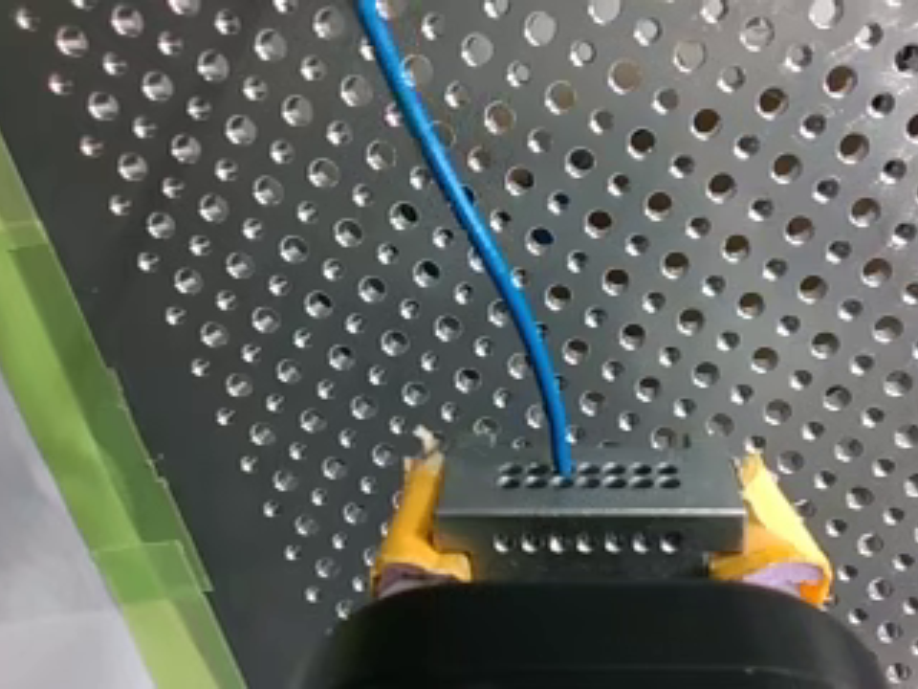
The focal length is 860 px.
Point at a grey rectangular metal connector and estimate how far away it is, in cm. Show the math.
Location: (632, 518)
Endpoints: (437, 511), (744, 517)
Span in the image = sqrt((744 - 437)**2 + (517 - 511)**2) = 307 px
Real span ~ 4.0 cm
Distance = focal length * real span / span in the image = 860 * 4.0 / 307 = 11.2 cm
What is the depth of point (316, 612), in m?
0.35
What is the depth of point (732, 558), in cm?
11.3
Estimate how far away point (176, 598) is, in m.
0.35
